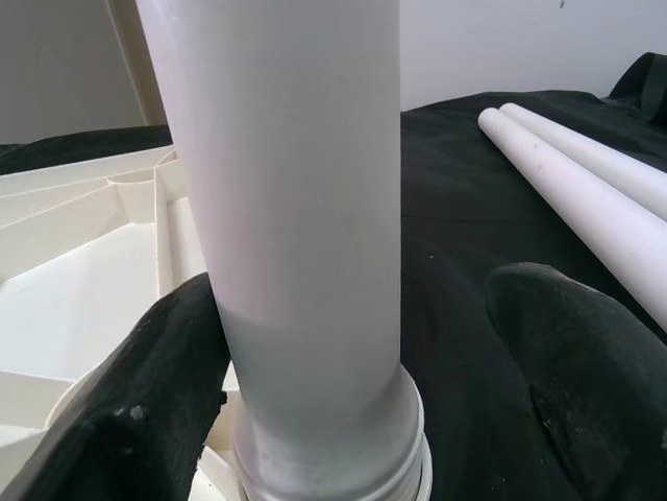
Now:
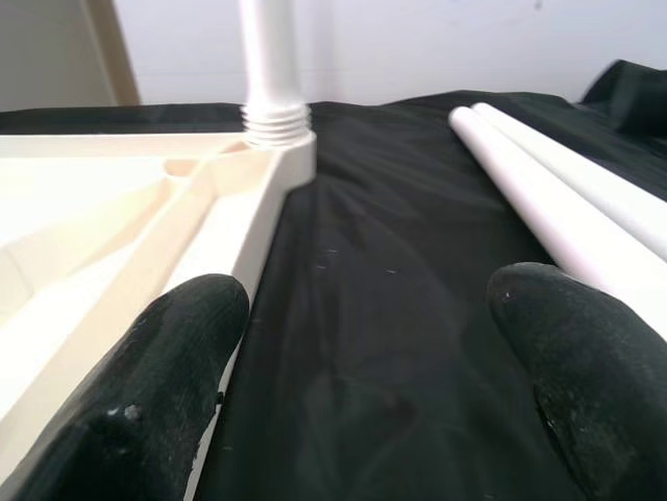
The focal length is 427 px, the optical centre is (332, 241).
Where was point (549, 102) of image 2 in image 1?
[577, 99]
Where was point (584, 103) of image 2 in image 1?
[613, 98]
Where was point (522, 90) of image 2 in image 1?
[549, 88]
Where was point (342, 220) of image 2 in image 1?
hidden
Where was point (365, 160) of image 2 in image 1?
hidden
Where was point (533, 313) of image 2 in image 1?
on the gripper
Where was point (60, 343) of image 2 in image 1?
hidden
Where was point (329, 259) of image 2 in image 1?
hidden
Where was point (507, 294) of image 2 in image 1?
on the gripper
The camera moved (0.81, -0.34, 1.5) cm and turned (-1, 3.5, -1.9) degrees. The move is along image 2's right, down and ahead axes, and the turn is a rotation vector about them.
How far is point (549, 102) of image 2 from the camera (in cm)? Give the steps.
Same point in image 1: (577, 99)
Lens distortion: small
Corrected for the turn = (577, 99) rotated by (1, -3.5, 1.9) degrees = (549, 103)
Shift in y = 103 - 102 = 1 px, too small to triangulate
Depth ≈ 50.2 cm
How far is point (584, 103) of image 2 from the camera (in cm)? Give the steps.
Same point in image 1: (613, 98)
Lens distortion: small
Corrected for the turn = (613, 98) rotated by (1, -3.5, 1.9) degrees = (583, 104)
Shift in x = 583 - 584 = -1 px, too small to triangulate
Depth ≈ 50.9 cm
